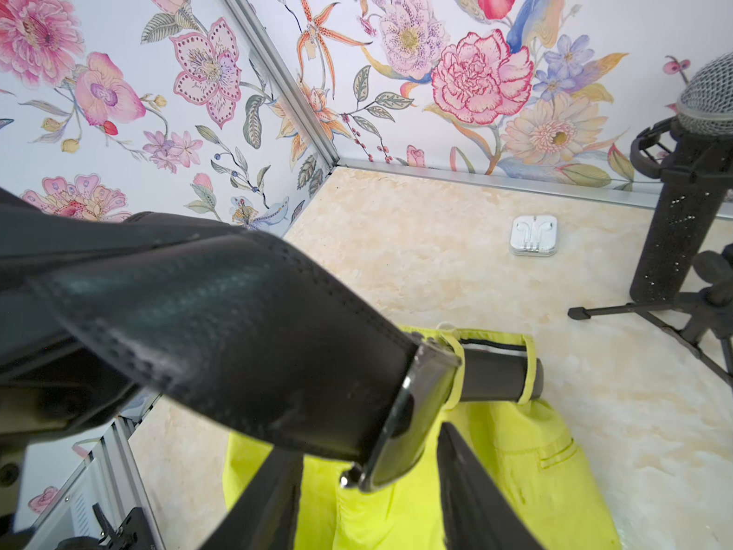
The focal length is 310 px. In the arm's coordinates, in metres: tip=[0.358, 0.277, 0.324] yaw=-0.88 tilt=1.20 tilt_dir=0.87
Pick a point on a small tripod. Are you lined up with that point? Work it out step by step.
Small tripod: at (723, 314)
Going straight down, the gripper lands at: (500, 516)
Gap right in the image ≈ 0.210 m
Gap up in the image ≈ 0.111 m
Image right, in the arm's axes = (cos(yaw), sin(yaw)) = (cos(-0.88), sin(-0.88)) = (0.637, -0.771)
Image up, in the arm's axes = (-sin(yaw), cos(yaw)) = (0.771, 0.637)
Move = gap right × image right + gap up × image up = 0.210 × (0.637, -0.771) + 0.111 × (0.771, 0.637) = (0.219, -0.091) m
New position = tip + move = (0.358, 0.277) + (0.219, -0.091) = (0.577, 0.186) m
Length of the move = √(0.219² + (-0.091)²) = 0.237 m
Lined up (within 0.02 m)? 0.237 ≥ 0.02, so no
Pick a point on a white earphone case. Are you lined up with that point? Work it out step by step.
White earphone case: at (534, 235)
Going straight down, the gripper lands at: (500, 516)
Gap right in the image ≈ 0.124 m
Gap up in the image ≈ 0.293 m
Image right, in the arm's axes = (cos(yaw), sin(yaw)) = (cos(-0.88), sin(-0.88)) = (0.637, -0.771)
Image up, in the arm's axes = (-sin(yaw), cos(yaw)) = (0.771, 0.637)
Move = gap right × image right + gap up × image up = 0.124 × (0.637, -0.771) + 0.293 × (0.771, 0.637) = (0.305, 0.091) m
New position = tip + move = (0.358, 0.277) + (0.305, 0.091) = (0.663, 0.368) m
Length of the move = √(0.305² + 0.091²) = 0.318 m
Lined up (within 0.02 m)? 0.318 ≥ 0.02, so no
